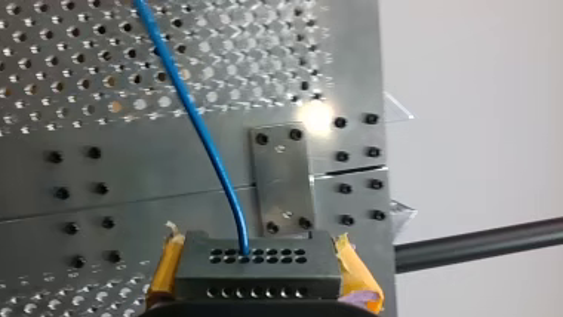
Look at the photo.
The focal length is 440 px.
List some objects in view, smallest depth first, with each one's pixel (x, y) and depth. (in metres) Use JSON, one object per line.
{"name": "metal bracket plate", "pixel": [280, 153], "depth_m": 0.388}
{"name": "clear plastic piece", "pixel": [394, 111], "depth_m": 0.421}
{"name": "clear plastic piece", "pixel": [402, 215], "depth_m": 0.443}
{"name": "black metal pole", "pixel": [479, 245], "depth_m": 0.475}

